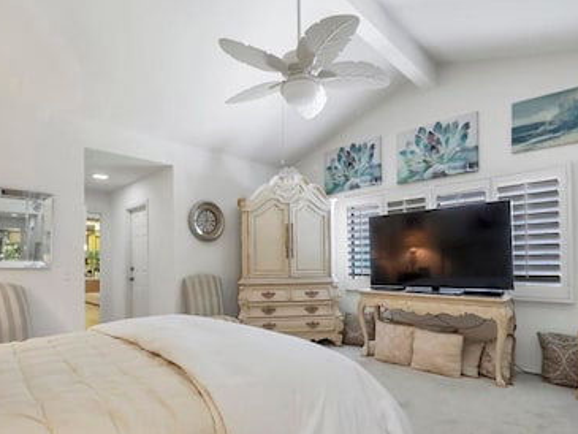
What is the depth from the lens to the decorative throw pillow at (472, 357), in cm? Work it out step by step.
Edge pixels: (475, 340), (467, 376)
Physical span across the view ≈ 33.1 cm
Apparent span = √((475 - 467)² + (376 - 340)²) = 37 px
Focal length ≈ 390 px
Depth = focal length · physical span / apparent span = 390 · 33.1 / 37 = 348.9 cm
